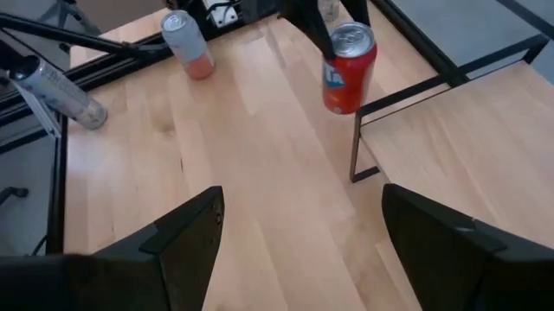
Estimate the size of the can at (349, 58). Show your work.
Physical size: about 12.0 cm
Endpoints: (336, 112), (359, 22)
Size in pixels = sqrt((359 - 336)^2 + (112 - 22)^2) = 93 px
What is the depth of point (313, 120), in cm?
49.2
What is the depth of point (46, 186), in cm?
161.3
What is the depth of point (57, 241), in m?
0.474
